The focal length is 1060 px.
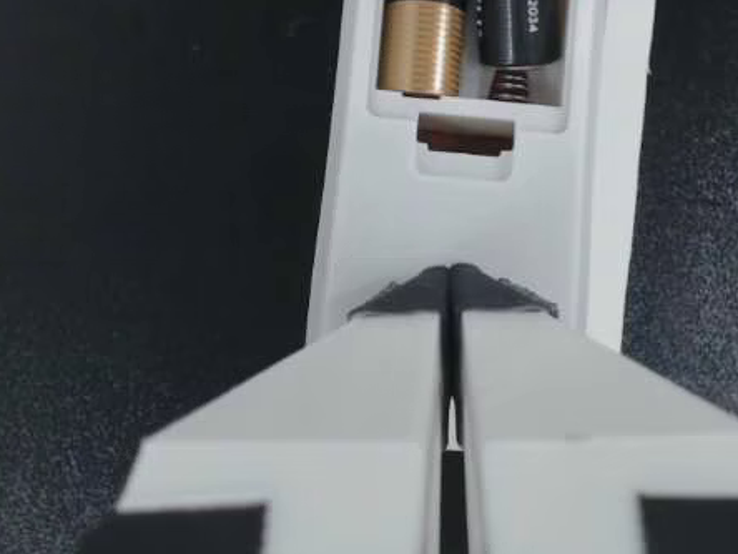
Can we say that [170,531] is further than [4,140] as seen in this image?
No

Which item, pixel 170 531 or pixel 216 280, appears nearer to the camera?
pixel 170 531

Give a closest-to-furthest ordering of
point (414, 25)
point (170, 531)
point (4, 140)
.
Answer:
point (170, 531) → point (414, 25) → point (4, 140)

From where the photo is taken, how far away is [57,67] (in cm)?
20.2

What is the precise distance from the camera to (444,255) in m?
0.169

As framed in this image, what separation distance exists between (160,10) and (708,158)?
107 millimetres

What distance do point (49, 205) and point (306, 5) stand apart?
0.061 meters

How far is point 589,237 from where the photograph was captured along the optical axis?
0.576 ft

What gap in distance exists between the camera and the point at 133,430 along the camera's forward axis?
0.202 m

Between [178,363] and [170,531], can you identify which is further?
[178,363]

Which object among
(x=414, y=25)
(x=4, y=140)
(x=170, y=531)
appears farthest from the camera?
(x=4, y=140)

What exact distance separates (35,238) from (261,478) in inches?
5.89

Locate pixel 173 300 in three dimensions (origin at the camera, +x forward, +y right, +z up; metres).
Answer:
(0.201, -0.036, -0.004)

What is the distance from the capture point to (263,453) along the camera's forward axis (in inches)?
2.64

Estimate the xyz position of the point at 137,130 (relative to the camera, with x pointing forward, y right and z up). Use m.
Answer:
(0.201, -0.043, 0.027)

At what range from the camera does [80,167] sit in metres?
0.202

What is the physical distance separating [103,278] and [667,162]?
107mm

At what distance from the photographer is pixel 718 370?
195 mm

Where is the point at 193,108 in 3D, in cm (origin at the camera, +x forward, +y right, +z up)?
(20.1, -3.3, 3.1)

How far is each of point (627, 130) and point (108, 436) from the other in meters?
0.110

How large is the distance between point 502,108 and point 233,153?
56mm

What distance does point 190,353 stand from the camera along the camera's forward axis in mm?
201

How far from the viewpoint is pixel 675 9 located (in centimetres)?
19.5
